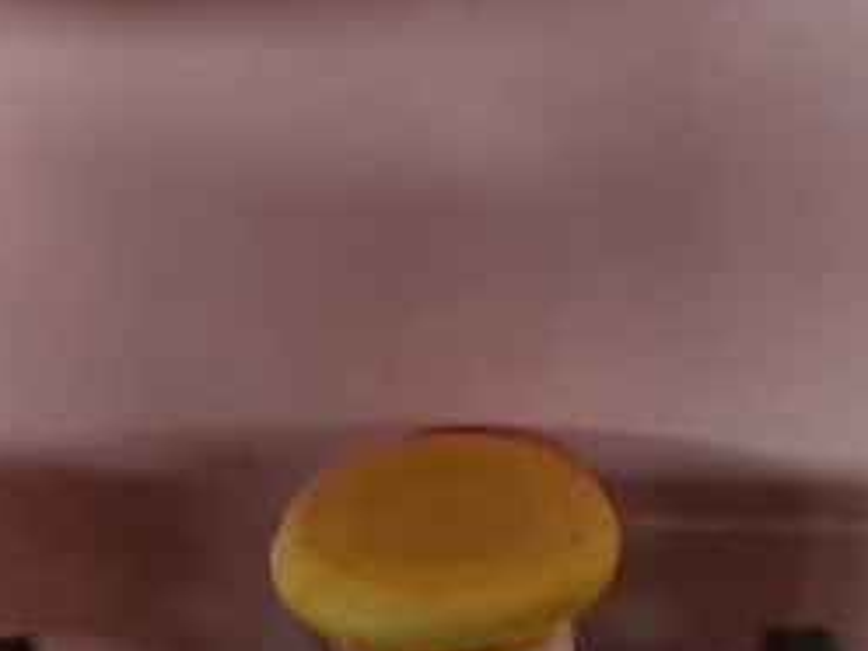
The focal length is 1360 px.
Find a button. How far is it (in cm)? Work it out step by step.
Position in the image: (446, 558)
Edges: (270, 567), (619, 538)
Span in pixels = √((619 − 270)² + (567 − 538)²) = 350 px
True span ≈ 4.1 cm
Depth = focal length × true span / span in pixels = 1360 × 4.1 / 350 = 15.9 cm
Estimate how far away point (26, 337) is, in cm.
17.6
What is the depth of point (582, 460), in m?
0.174
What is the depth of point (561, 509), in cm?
16.1
